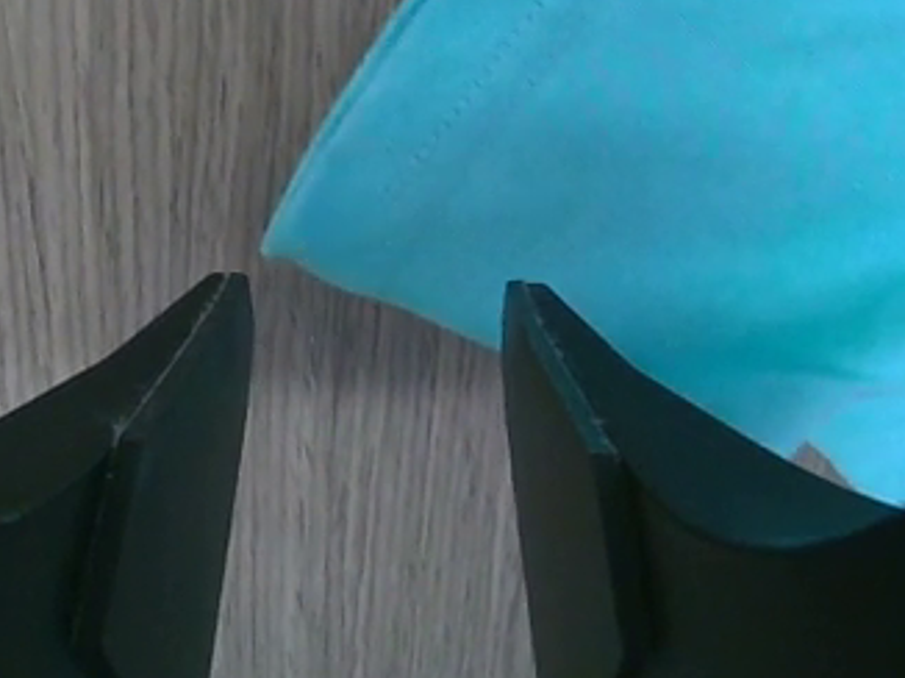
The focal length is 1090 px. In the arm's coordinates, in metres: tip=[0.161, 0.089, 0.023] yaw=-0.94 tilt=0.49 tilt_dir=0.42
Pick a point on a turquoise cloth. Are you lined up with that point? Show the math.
Turquoise cloth: pixel (845, 54)
Spot straight below the gripper: (362, 272)
Offset right in the image ≈ 0.067 m
Offset up in the image ≈ 0.033 m
Image right, in the arm's axes = (cos(yaw), sin(yaw)) = (cos(-0.94), sin(-0.94)) = (0.590, -0.808)
Image up, in the arm's axes = (-sin(yaw), cos(yaw)) = (0.808, 0.590)
Move = offset right · image right + offset up · image up = 0.067 · (0.590, -0.808) + 0.033 · (0.808, 0.590) = (0.066, -0.035) m
Goal = tip + move = (0.161, 0.089) + (0.066, -0.035) = (0.227, 0.054) m
Length of the move = √(0.066² + (-0.035)²) = 0.075 m
Lined up (within 0.02 m)? 0.075 ≥ 0.02, so no
